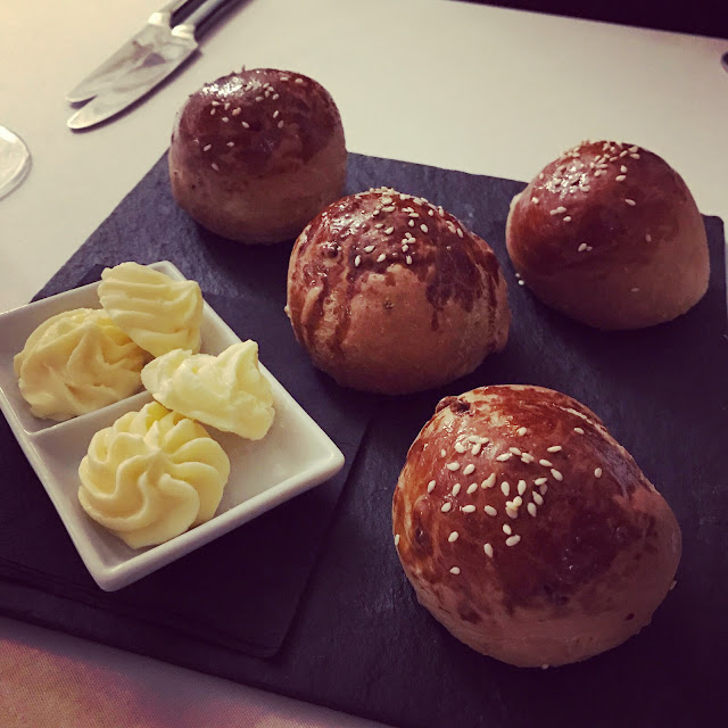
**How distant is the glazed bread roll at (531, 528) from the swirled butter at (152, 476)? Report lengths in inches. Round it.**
4 inches

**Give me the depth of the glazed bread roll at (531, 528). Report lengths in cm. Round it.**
29 centimeters

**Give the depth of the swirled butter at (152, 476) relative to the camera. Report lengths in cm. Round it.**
31 centimeters

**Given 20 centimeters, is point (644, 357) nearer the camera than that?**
nope

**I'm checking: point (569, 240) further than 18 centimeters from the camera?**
yep

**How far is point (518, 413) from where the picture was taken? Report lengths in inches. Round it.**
12 inches

